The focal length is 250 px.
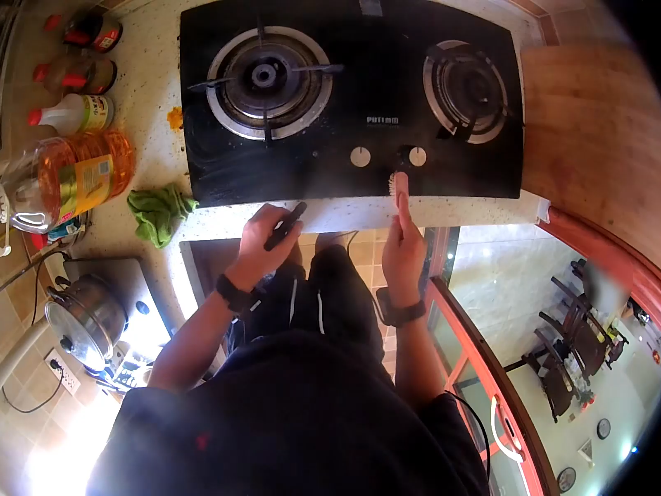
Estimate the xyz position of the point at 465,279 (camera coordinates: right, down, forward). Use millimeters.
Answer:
(907, 211, 1521)

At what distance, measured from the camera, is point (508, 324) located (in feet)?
5.964

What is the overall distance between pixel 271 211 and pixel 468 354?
111.0 centimetres

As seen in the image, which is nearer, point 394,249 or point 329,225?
point 394,249

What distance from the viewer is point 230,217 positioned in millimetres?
466

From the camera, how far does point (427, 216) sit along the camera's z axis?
0.504 metres

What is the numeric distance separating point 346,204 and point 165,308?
52.4 centimetres

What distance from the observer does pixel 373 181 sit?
463mm

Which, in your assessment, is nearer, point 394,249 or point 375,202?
point 394,249

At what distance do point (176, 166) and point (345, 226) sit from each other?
35.6 centimetres

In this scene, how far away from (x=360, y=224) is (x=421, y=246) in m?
0.143

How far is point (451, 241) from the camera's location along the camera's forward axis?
1.400 metres

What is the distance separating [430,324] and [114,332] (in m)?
1.563

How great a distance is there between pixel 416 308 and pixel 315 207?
25.7 cm

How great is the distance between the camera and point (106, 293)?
43.1 centimetres

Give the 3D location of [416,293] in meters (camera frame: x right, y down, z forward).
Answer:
(0.145, 0.075, 0.402)

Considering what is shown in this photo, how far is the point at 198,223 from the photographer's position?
46.8cm

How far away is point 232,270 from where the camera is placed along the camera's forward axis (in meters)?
0.381

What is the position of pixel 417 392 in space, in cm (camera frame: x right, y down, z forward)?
(14.4, 22.7, 34.0)

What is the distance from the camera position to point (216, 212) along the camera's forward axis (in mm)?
460
